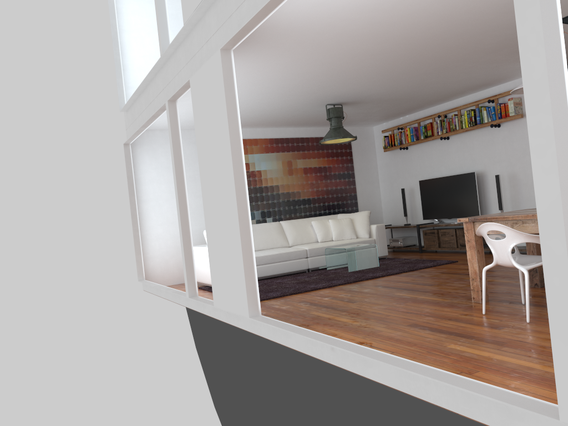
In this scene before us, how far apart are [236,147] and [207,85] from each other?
2.26ft

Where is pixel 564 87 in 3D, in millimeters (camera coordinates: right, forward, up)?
(895, 1567, 400)

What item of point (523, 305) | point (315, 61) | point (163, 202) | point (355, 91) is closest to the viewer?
point (523, 305)

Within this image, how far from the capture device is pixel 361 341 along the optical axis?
3409mm

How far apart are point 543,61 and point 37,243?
26.5ft

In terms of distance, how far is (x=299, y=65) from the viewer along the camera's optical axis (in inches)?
208

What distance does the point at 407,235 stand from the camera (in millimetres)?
9385

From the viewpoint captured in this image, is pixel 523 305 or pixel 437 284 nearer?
pixel 523 305

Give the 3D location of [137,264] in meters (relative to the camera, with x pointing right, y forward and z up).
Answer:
(-2.22, 7.46, -0.78)

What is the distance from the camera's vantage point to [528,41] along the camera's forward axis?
157 cm

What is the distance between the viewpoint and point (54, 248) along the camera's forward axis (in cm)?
815

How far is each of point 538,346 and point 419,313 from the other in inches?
48.4

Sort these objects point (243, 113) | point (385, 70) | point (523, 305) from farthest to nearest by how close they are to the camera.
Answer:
1. point (243, 113)
2. point (385, 70)
3. point (523, 305)

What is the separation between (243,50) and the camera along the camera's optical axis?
4.63 meters

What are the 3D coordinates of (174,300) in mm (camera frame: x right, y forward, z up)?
(-1352, 6069, -1085)

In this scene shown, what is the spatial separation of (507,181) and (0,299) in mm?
7707

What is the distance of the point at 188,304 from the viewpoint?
5.56 metres

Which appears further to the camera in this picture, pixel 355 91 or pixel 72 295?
pixel 72 295

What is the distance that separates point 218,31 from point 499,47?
3.23 metres

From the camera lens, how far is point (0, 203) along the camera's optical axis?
7.59 metres

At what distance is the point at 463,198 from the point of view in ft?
25.9

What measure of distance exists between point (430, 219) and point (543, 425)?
23.0 ft

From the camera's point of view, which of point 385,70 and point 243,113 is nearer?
point 385,70
